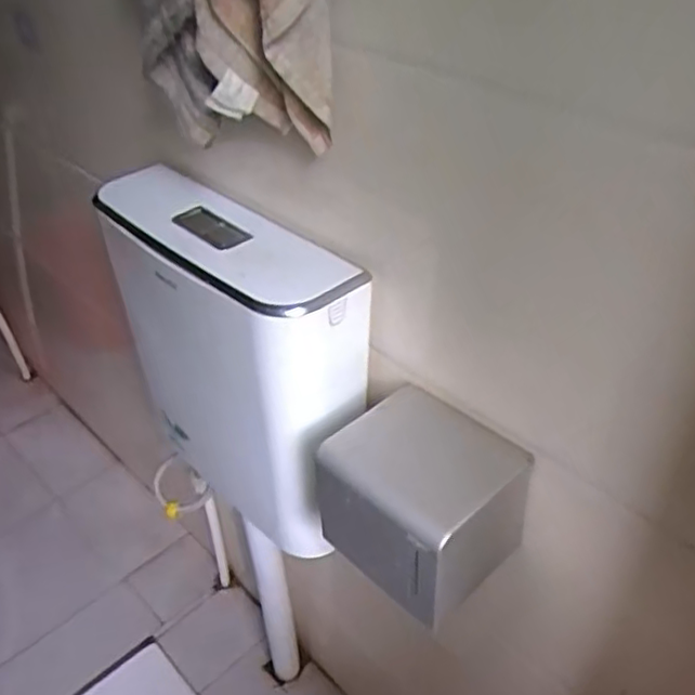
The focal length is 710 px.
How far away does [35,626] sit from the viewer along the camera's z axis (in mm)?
1341

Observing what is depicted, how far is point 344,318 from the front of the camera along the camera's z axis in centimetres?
64.2

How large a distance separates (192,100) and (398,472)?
356mm

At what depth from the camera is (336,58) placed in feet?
1.850

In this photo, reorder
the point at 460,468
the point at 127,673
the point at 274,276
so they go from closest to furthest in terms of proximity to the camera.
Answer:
the point at 460,468
the point at 274,276
the point at 127,673

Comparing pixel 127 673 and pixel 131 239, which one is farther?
pixel 127 673

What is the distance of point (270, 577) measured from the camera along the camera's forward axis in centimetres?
116.7

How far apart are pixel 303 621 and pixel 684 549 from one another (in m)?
0.816

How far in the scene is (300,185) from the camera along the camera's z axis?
72.2cm

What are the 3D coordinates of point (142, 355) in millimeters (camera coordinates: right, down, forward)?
(-257, 10, 892)

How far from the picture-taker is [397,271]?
0.671m

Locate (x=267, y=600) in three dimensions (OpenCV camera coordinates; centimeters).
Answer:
(-13.3, 42.2, 118.8)

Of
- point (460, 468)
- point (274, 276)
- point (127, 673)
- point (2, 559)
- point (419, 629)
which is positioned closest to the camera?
point (460, 468)

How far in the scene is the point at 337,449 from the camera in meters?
0.621

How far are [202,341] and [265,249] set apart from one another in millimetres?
126

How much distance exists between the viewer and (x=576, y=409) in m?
0.791

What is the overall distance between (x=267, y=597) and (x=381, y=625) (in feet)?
0.646

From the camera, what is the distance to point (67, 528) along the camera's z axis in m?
1.516

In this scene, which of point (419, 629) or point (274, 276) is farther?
point (419, 629)

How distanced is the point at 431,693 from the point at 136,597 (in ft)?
1.981

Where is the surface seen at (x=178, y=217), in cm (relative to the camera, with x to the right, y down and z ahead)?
(-17.5, -13.5, 73.4)

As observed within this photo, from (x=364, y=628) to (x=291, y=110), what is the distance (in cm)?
87.3

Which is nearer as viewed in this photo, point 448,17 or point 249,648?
point 448,17
